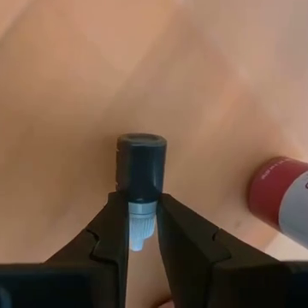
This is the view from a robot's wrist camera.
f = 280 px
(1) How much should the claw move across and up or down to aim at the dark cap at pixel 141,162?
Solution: 0.2 centimetres left, 2.1 centimetres up.
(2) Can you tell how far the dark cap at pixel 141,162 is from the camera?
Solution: About 9.4 centimetres.
